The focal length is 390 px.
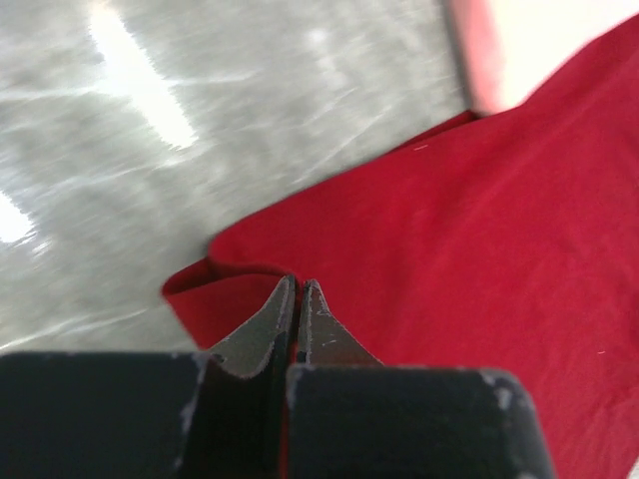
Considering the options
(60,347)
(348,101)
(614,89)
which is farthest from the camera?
(614,89)

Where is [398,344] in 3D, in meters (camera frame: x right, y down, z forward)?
(0.059, 0.075, 0.283)

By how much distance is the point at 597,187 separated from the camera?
0.351 meters

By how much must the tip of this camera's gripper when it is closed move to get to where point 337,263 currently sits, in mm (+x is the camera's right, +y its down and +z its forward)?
(18, -4, 94)

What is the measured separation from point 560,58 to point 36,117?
301 millimetres

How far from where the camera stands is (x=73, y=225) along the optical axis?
176mm

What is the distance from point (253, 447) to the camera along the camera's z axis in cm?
6.0

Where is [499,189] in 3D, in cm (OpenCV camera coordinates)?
(13.6, -4.0, 29.1)

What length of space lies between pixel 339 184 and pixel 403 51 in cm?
8.8

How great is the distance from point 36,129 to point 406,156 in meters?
0.193

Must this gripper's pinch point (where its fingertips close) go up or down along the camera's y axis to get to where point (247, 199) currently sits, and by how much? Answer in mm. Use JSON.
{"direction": "up", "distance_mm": 41}

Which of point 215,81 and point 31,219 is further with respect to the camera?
point 215,81

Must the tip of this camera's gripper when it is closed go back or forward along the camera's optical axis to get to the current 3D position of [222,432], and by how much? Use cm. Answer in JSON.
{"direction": "back", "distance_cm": 10.4}

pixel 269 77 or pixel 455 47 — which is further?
pixel 455 47

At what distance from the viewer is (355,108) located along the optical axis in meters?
0.226

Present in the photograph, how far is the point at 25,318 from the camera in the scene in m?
0.176

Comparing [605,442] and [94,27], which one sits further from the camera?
[605,442]

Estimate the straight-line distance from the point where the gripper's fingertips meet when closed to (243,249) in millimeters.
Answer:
73

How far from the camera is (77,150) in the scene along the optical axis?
17.0 centimetres

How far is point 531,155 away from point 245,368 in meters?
0.303

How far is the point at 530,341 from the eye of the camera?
0.360 meters

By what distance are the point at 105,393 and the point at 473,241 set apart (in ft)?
0.965

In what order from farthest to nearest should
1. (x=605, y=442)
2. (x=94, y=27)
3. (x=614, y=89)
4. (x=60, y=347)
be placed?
(x=605, y=442)
(x=614, y=89)
(x=60, y=347)
(x=94, y=27)

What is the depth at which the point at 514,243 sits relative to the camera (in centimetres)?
31.7

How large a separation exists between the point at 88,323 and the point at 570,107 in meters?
0.355

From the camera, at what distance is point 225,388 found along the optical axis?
43 mm

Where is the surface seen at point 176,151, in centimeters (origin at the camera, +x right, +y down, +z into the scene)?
(-6.9, -4.4, 18.8)
